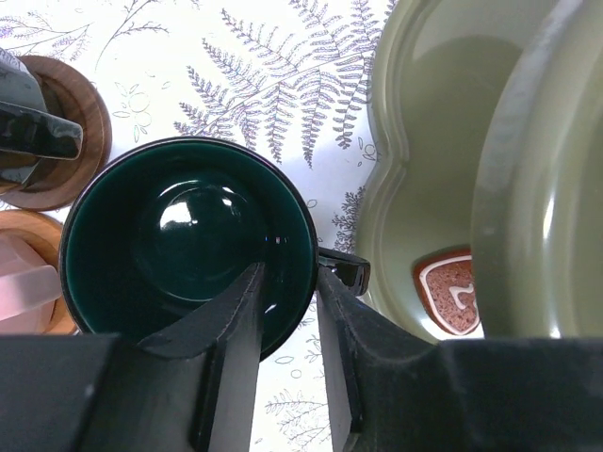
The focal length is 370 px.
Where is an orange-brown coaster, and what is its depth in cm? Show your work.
Location: (443, 277)
Opposite edges: (440, 254), (450, 332)
Span in the image = sqrt((450 - 440)^2 + (332 - 254)^2) = 79 px
Physical span ≈ 4.4 cm
Distance from the camera = focal length * physical span / span in the image = 370 * 4.4 / 79 = 20.6 cm
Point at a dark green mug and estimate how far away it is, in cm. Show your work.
Location: (181, 212)
Opposite edges: (65, 225), (368, 266)
Span in the image = sqrt((368 - 65)^2 + (266 - 225)^2) = 306 px
Physical span ≈ 12.6 cm
Distance from the camera = focal length * physical span / span in the image = 370 * 12.6 / 306 = 15.2 cm
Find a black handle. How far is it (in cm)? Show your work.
Location: (34, 132)
Opposite edges: (35, 155), (42, 112)
Span in the image = sqrt((42 - 35)^2 + (155 - 112)^2) = 44 px
Physical span ≈ 1.5 cm
Distance from the camera = focal length * physical span / span in the image = 370 * 1.5 / 44 = 12.6 cm
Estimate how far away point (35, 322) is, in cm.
19.5
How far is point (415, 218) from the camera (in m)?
0.207
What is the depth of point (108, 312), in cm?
14.7
